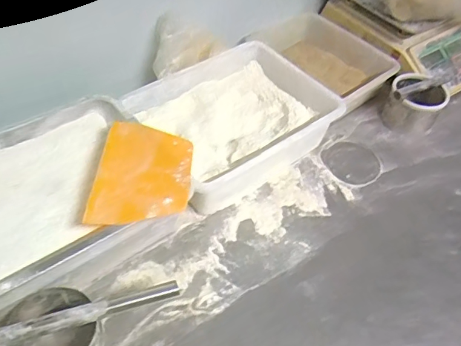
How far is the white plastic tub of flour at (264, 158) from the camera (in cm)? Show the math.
Edge pixels: (189, 204), (344, 102)
Physical size: about 33.9 cm
Apparent size = sqrt((344 - 189)^2 + (204 - 102)^2) = 186 px
Focal length: about 460 px
Distance = focal length * physical size / apparent size = 460 * 33.9 / 186 = 83.8 cm
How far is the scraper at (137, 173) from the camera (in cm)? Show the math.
Edge pixels: (92, 184), (190, 184)
Physical size: about 14.0 cm
Apparent size = 190 - 92 = 98 px
Distance = focal length * physical size / apparent size = 460 * 14.0 / 98 = 65.7 cm
